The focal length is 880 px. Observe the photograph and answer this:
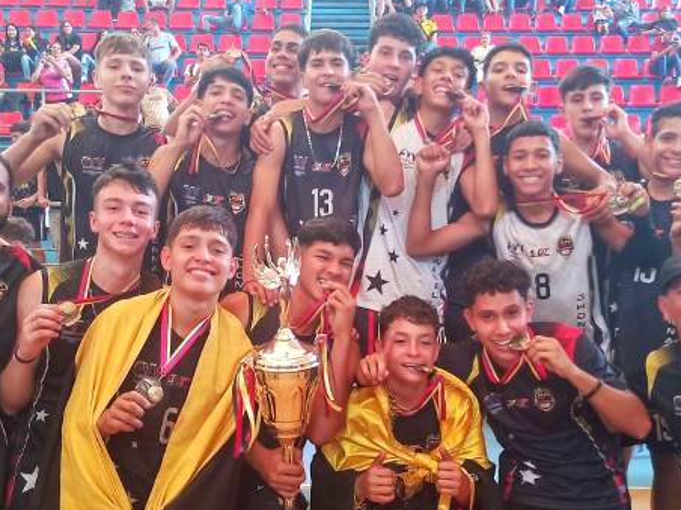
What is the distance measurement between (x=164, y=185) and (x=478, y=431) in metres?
1.56

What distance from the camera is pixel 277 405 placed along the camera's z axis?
2.62 m

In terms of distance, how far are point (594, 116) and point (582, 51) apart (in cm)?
1184

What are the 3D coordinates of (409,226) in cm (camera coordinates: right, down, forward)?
(28, -12, 363)

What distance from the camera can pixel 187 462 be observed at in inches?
102

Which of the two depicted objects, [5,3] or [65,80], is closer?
[65,80]

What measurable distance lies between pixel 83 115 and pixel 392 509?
2.16 metres

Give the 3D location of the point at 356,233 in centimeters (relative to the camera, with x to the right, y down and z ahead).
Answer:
(6, -8, 344)

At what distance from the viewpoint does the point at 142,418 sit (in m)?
2.62

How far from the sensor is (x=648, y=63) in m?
13.9

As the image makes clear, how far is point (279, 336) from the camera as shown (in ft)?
8.77

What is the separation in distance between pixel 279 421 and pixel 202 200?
49.9 inches

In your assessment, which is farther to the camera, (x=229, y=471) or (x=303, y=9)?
(x=303, y=9)

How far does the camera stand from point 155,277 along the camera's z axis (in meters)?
3.07

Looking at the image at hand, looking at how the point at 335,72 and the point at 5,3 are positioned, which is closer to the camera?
the point at 335,72

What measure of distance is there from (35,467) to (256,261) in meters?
1.08

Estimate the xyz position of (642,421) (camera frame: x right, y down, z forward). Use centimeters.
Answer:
(103, 57, 295)

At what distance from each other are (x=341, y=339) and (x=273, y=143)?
1.12 meters

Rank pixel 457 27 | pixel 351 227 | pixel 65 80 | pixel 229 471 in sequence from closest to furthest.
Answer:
pixel 229 471
pixel 351 227
pixel 65 80
pixel 457 27

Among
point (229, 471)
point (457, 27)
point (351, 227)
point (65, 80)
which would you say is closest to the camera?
point (229, 471)

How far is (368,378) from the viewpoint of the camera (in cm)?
285

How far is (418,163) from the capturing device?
140 inches

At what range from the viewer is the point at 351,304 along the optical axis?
2.90 m
